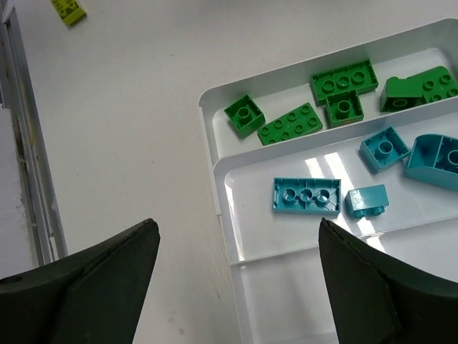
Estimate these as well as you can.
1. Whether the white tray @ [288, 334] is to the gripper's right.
Yes.
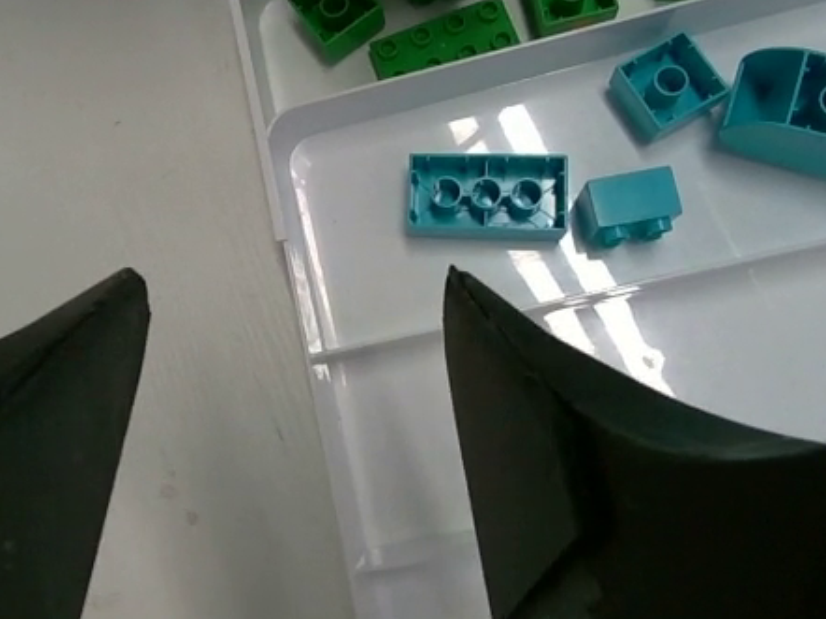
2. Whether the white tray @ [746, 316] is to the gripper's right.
Yes.
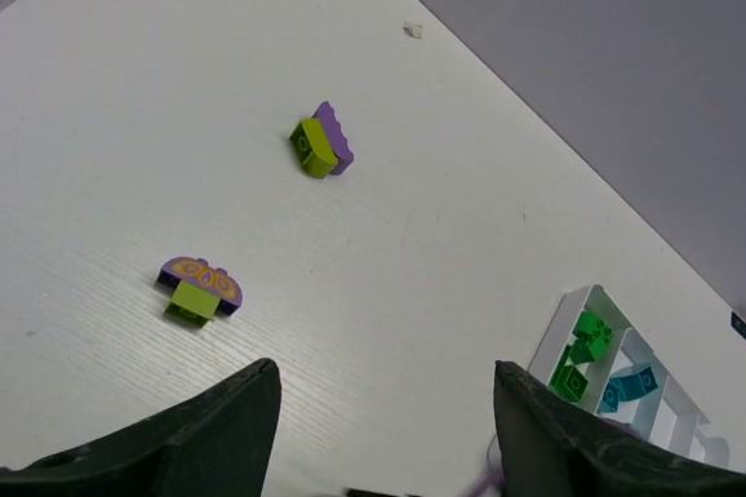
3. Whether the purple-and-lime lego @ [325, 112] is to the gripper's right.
No.
